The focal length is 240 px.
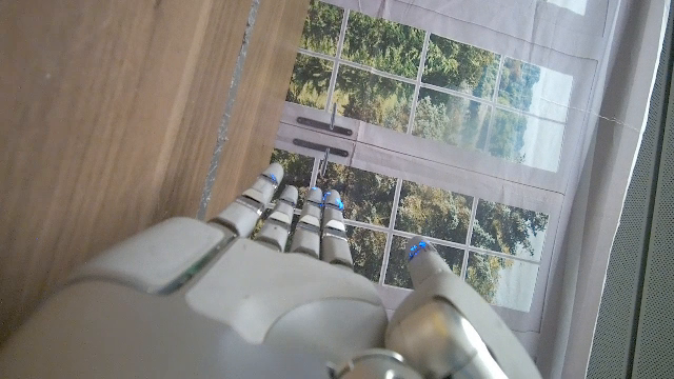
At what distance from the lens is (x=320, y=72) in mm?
527

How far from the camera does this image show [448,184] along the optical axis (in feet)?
1.840

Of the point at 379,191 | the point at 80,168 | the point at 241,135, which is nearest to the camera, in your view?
the point at 80,168

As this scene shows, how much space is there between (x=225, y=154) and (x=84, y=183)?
0.534 ft

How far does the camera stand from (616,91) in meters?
0.595

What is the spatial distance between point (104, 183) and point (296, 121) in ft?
1.360

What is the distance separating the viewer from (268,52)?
336mm

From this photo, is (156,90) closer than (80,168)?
No

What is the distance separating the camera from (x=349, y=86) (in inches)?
21.03

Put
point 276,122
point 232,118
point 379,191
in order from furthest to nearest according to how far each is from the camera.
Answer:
point 379,191, point 276,122, point 232,118

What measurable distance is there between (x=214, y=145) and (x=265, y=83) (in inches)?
6.34

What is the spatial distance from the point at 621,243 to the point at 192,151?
1673 millimetres

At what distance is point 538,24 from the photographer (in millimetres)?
582

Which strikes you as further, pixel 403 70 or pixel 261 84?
pixel 403 70

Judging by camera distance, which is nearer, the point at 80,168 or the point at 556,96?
the point at 80,168

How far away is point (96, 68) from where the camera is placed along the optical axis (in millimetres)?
112

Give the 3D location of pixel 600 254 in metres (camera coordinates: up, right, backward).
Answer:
(-0.129, 0.641, -0.583)

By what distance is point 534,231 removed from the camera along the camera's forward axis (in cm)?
58.5

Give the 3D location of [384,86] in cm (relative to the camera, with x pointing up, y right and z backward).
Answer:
(23.7, 10.1, -54.4)

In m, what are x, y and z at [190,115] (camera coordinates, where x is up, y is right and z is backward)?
(0.062, -0.123, -0.192)

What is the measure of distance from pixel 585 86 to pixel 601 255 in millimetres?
391

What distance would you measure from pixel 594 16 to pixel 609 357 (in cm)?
128.1

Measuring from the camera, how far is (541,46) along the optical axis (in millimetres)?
583
